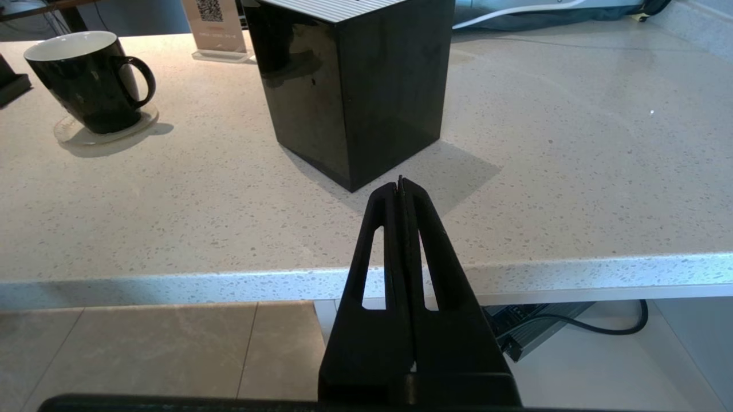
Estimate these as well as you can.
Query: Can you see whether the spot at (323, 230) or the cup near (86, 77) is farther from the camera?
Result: cup near (86, 77)
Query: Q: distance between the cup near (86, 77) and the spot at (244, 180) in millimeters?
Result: 210
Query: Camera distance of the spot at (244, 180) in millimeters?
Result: 364
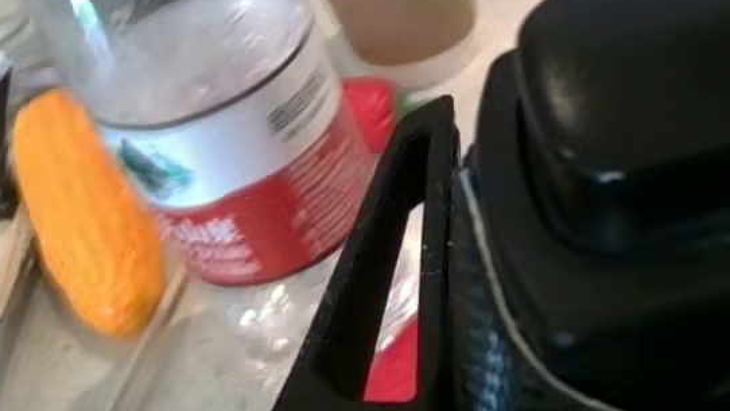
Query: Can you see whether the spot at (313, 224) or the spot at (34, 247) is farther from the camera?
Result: spot at (34, 247)
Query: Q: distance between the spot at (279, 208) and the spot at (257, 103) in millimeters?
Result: 30
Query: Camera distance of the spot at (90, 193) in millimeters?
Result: 348
